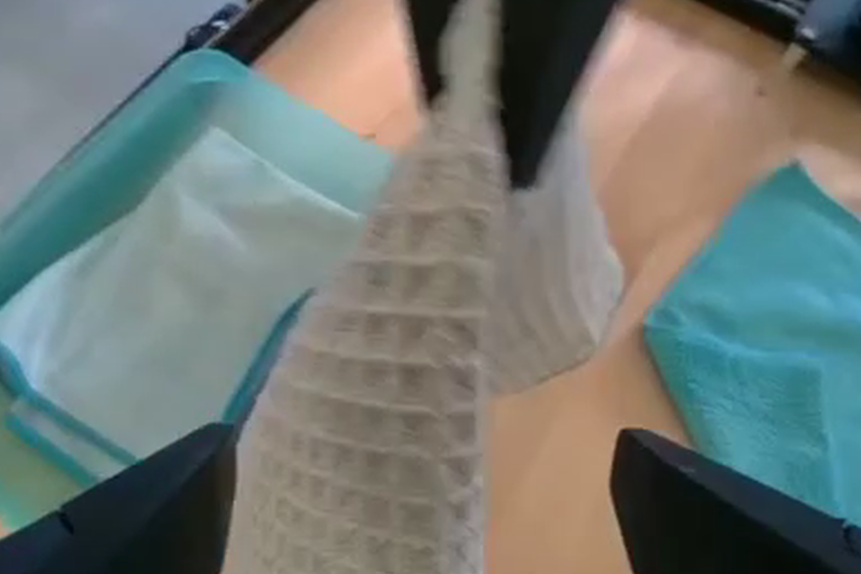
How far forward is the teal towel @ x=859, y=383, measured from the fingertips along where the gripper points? 0.286 meters
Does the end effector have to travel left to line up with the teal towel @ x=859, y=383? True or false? false
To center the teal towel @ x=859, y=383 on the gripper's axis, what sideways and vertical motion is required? right by 0.277 meters and down by 0.111 meters
